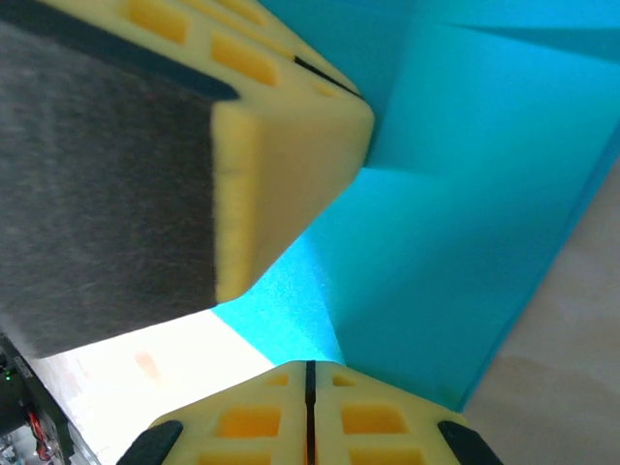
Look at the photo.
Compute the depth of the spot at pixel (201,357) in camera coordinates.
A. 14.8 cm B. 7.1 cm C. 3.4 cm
A
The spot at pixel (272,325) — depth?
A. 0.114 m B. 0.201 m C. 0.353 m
A
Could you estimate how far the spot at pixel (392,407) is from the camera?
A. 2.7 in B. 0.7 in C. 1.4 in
A
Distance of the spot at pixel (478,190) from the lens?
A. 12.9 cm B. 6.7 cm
B
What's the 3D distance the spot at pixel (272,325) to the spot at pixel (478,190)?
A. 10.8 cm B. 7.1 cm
B
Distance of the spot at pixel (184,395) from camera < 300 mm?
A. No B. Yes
B
